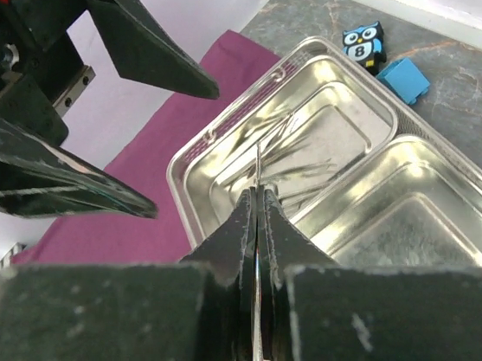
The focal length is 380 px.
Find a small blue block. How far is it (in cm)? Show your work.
Pixel: (402, 77)
Edge pixels: (389, 64), (417, 96)
Size in the image = sqrt((417 - 389)^2 + (96 - 64)^2) = 43 px
Physical size ≈ 4.5 cm
Distance from the camera = focal length * physical size / size in the image = 380 * 4.5 / 43 = 39.8 cm
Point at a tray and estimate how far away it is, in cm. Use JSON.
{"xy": [402, 214], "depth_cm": 35.7}
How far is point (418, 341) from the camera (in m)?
0.03
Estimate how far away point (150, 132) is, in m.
0.64
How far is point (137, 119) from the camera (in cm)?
69.7
